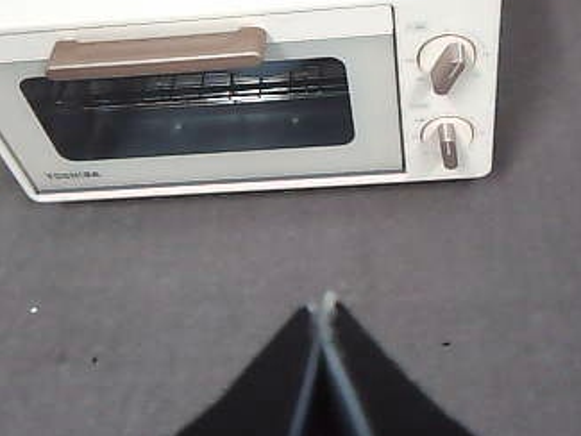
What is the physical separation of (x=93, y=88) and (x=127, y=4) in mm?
81

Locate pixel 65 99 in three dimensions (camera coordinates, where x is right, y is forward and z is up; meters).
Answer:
(-0.155, 0.562, 0.083)

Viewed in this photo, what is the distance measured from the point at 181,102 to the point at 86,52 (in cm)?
8.4

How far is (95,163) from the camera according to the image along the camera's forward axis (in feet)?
2.00

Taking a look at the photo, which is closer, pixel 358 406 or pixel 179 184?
pixel 358 406

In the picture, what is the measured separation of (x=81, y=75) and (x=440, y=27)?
223mm

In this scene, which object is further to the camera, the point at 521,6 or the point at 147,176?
the point at 521,6

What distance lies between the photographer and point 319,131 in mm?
573

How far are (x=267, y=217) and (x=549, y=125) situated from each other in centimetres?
24.5

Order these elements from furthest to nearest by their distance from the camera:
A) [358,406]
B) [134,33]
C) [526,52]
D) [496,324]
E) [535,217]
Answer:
[526,52]
[535,217]
[496,324]
[134,33]
[358,406]

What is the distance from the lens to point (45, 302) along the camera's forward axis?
2.028 ft

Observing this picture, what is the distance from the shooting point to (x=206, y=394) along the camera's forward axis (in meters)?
0.56

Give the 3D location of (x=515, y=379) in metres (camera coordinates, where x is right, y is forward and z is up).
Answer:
(0.149, 0.534, -0.107)

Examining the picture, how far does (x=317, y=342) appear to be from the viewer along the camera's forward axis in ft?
0.38

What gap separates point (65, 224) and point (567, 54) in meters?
0.46

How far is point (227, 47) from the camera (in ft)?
1.58

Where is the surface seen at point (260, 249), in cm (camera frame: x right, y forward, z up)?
(-2.3, 62.1, -2.4)

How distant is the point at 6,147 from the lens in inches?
23.52

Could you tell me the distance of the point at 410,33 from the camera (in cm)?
49.0

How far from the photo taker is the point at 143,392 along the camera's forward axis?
22.27 inches

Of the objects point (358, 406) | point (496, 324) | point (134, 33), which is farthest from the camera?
point (496, 324)

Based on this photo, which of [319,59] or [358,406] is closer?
[358,406]

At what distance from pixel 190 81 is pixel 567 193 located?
0.30m
